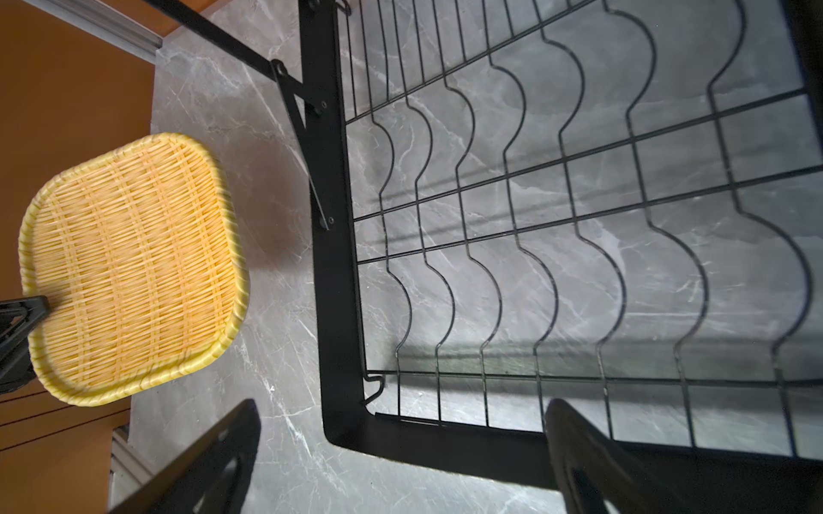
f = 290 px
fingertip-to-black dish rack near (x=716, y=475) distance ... 16.0 cm
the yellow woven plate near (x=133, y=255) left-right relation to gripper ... Left
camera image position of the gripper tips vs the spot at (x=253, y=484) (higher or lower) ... Higher
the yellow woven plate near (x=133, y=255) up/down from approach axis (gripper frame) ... 3.8 cm down
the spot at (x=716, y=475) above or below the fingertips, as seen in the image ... Below
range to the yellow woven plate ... 26.7 cm
